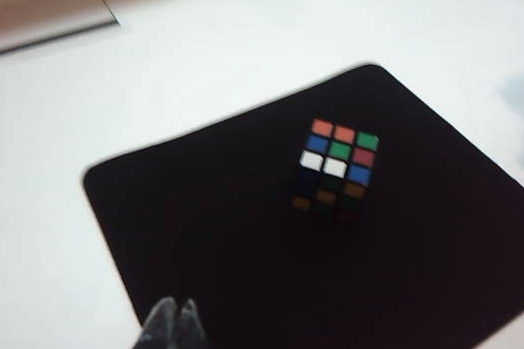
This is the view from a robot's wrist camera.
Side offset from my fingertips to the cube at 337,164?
Estimate: 101 mm right.

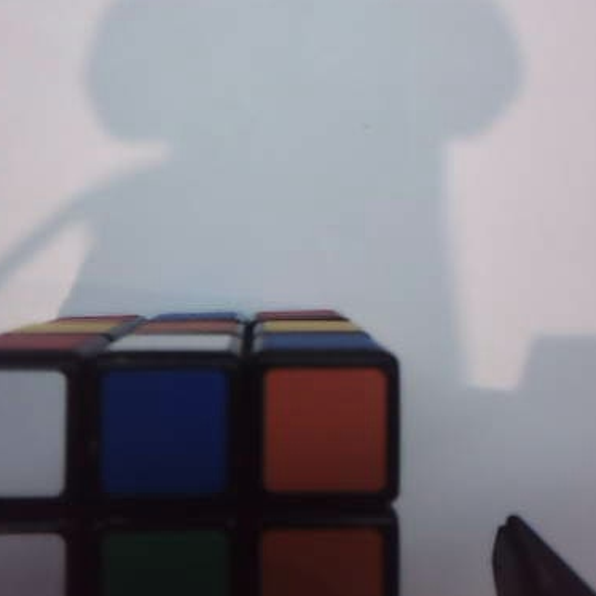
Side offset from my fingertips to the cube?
Estimate: 6 mm left.

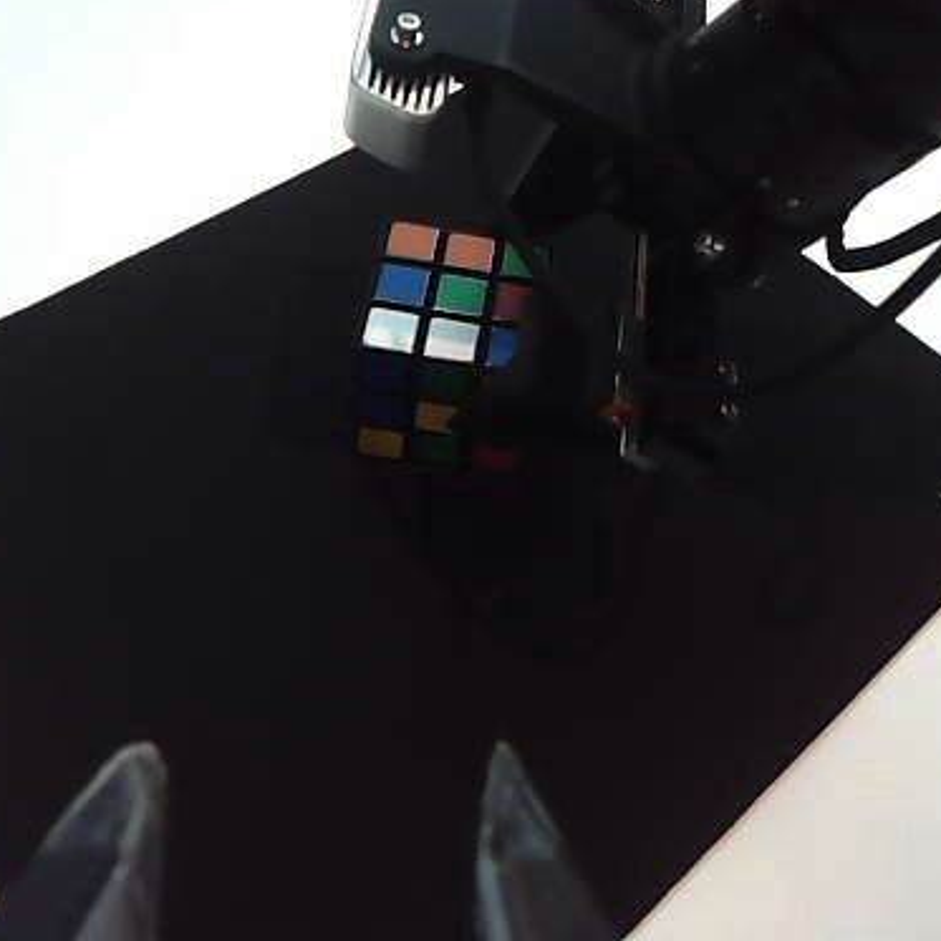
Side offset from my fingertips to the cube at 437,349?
Estimate: 8 mm right.

